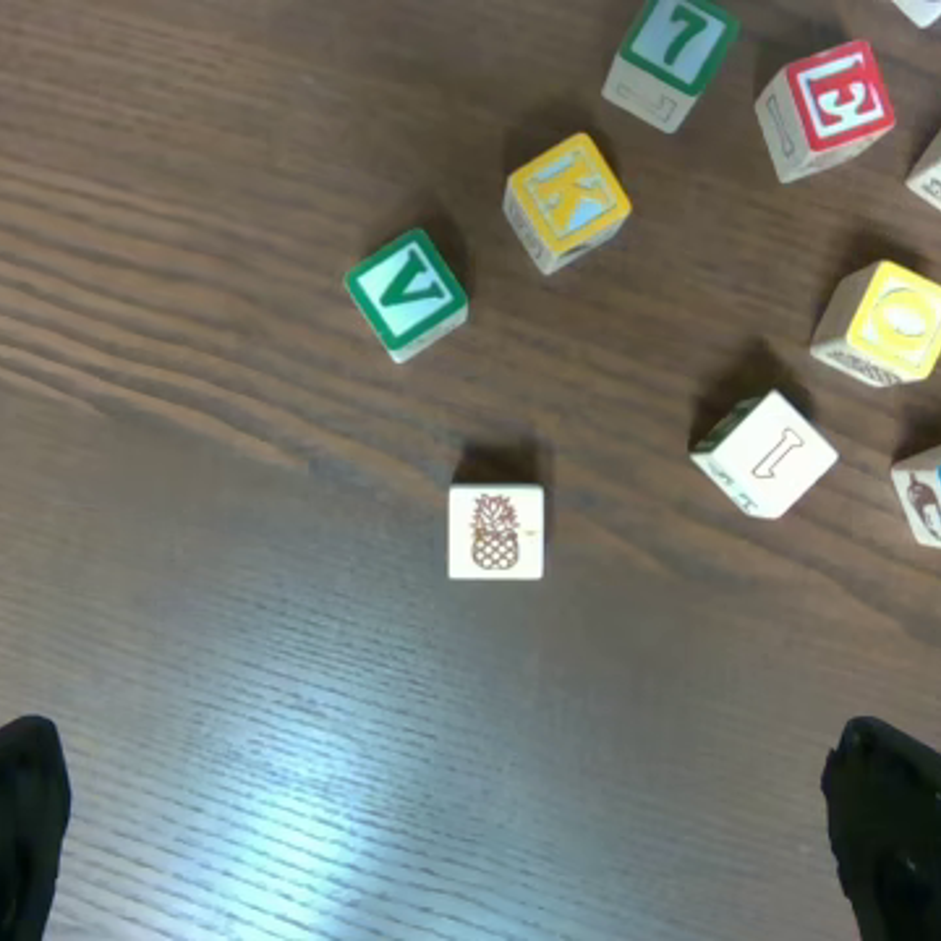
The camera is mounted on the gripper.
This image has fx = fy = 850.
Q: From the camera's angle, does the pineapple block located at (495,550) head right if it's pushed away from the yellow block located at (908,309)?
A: no
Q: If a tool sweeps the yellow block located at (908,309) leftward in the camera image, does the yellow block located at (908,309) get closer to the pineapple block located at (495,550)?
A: yes
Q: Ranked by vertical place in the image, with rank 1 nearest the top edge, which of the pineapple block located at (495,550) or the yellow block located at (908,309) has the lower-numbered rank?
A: the yellow block
